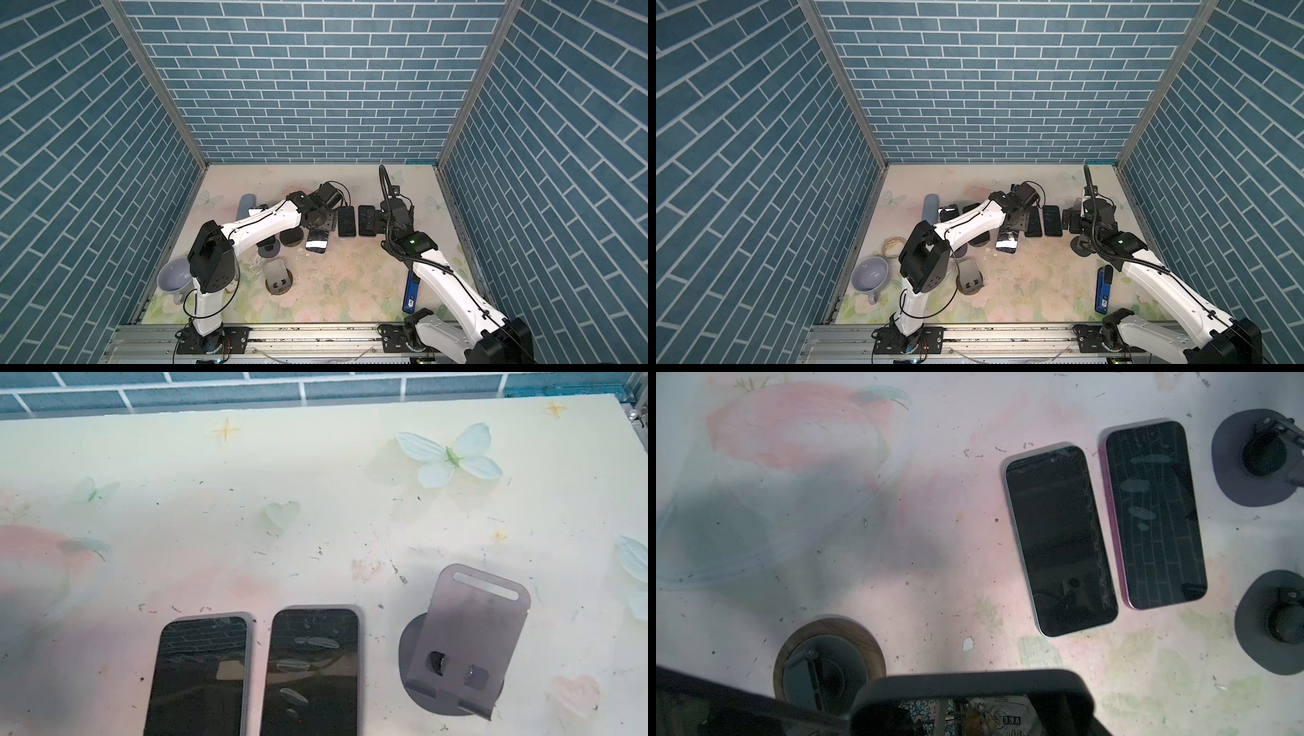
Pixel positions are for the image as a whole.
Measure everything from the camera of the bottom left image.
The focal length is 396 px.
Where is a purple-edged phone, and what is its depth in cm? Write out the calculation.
Pixel: (309, 713)
Edge pixels: (263, 713), (359, 716)
Span in pixels = √((359 − 263)² + (716 − 713)²) = 96 px
Real span ≈ 7.1 cm
Depth = focal length × real span / span in pixels = 396 × 7.1 / 96 = 29.3 cm
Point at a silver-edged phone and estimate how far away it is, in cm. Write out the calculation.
Pixel: (193, 719)
Edge pixels: (147, 718), (241, 729)
Span in pixels = √((241 − 147)² + (729 − 718)²) = 95 px
Real span ≈ 7.1 cm
Depth = focal length × real span / span in pixels = 396 × 7.1 / 95 = 29.6 cm
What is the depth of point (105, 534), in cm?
38.1
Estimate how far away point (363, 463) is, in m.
0.423
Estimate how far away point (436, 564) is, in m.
0.363
